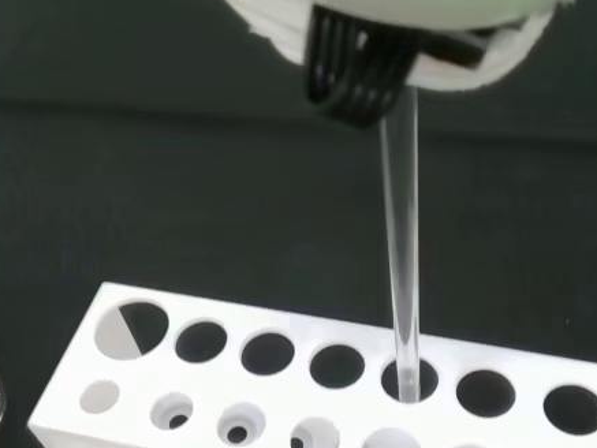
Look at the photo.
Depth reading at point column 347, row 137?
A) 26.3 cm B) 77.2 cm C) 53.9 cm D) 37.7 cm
C
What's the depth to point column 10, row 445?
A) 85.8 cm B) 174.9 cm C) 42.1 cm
C
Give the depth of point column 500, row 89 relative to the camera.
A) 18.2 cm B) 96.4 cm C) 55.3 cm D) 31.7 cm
C
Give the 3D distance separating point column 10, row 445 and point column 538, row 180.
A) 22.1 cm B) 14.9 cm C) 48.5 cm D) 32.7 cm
D
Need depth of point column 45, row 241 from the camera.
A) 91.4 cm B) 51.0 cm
B
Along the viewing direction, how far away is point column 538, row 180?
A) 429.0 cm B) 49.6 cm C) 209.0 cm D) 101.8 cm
B
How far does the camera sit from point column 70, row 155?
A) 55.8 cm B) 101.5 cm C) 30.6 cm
A
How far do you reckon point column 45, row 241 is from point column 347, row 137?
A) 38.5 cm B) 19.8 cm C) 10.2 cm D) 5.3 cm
B
